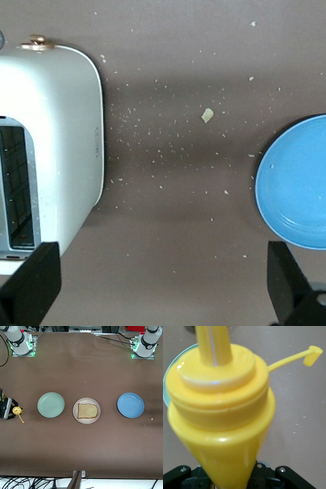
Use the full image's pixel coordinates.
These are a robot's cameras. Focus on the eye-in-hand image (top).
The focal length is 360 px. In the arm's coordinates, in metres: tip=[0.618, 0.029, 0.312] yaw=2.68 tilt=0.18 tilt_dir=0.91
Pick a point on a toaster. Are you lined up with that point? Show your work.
Toaster: pixel (11, 157)
Going straight down, the gripper lands at: (187, 98)
Error right in the image ≈ -0.172 m
Error up in the image ≈ -0.025 m
Image right, in the arm's axes = (cos(yaw), sin(yaw)) = (cos(2.68), sin(2.68)) = (-0.895, 0.445)
Image up, in the arm's axes = (-sin(yaw), cos(yaw)) = (-0.445, -0.895)
Move = error right × image right + error up × image up = -0.172 × (-0.895, 0.445) + (-0.025) × (-0.445, -0.895) = (0.165, -0.054) m
Goal = tip + move = (0.618, 0.029) + (0.165, -0.054) = (0.783, -0.025) m
Length of the move = √(0.165² + (-0.054)²) = 0.174 m
Lined up (within 0.02 m)? 0.174 ≥ 0.02, so no
